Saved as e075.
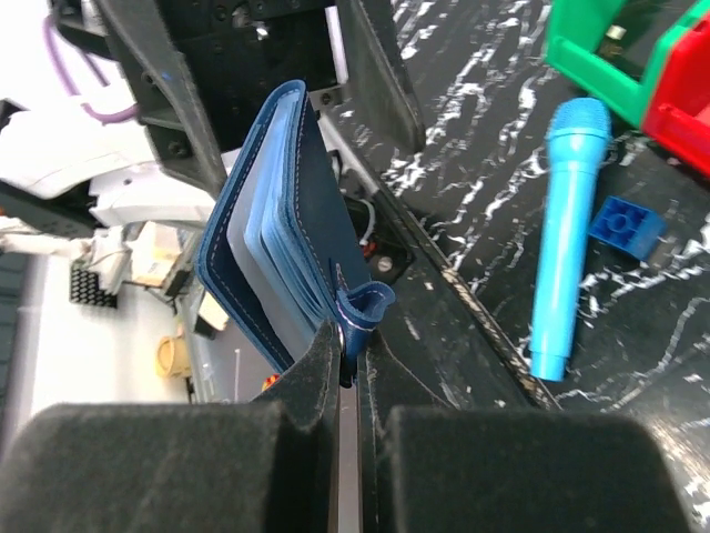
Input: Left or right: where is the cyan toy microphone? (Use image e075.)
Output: Right.
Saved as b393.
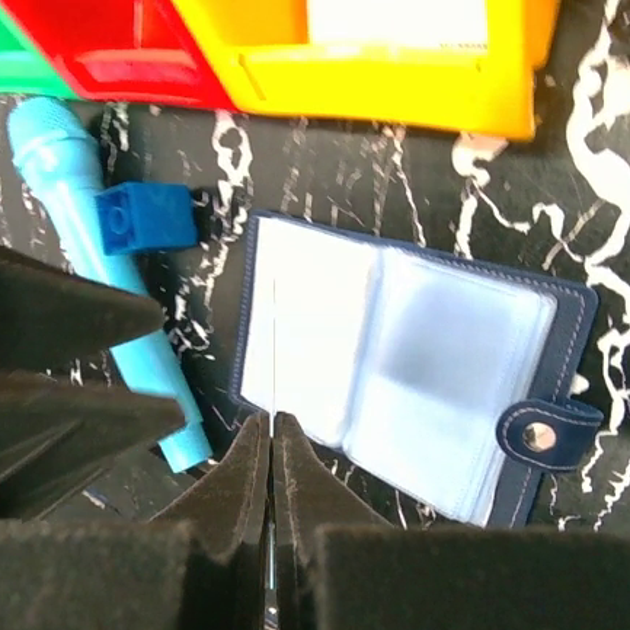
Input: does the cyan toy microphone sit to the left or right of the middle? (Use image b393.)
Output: Left.
